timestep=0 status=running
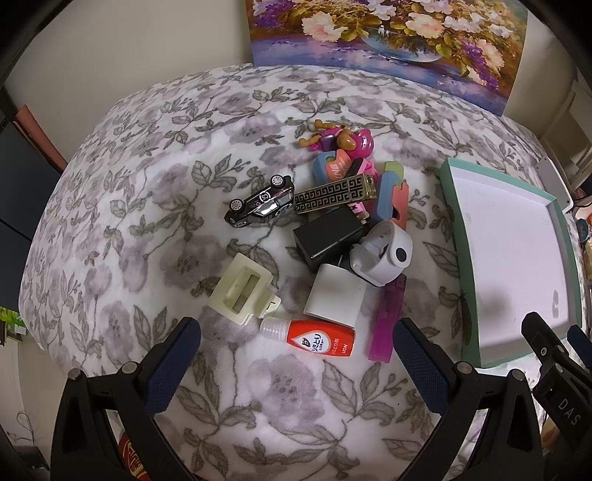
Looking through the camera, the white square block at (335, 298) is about 16.8 cm away.
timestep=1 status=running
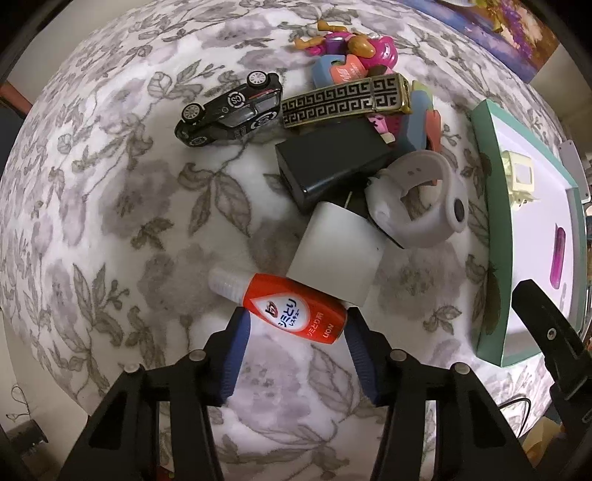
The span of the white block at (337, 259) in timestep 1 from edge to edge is 4.0 cm.
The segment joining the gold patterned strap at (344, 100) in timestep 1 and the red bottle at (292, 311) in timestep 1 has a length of 11.1 cm.
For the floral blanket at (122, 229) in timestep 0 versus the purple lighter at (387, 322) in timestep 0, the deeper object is the floral blanket.
